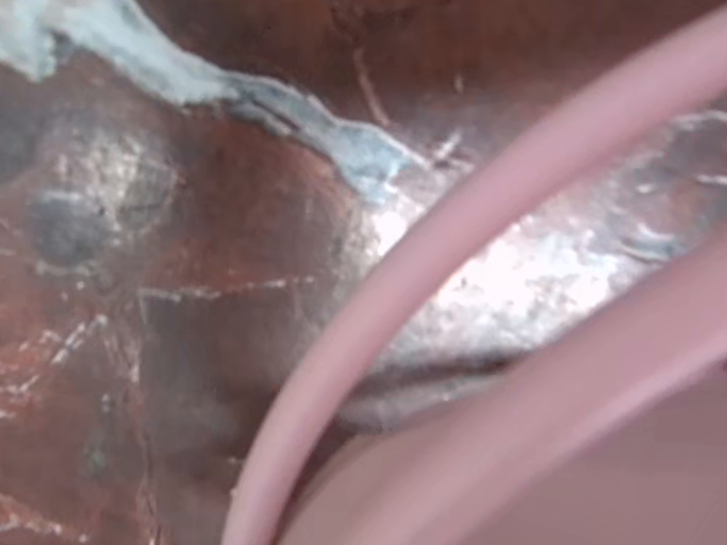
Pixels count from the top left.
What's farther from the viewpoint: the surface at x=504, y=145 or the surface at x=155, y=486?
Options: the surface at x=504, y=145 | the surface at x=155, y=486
the surface at x=155, y=486
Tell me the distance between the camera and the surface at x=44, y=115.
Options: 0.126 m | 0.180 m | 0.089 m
0.089 m
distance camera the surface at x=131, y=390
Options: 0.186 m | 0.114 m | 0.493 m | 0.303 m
0.114 m
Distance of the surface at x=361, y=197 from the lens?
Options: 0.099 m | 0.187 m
0.099 m
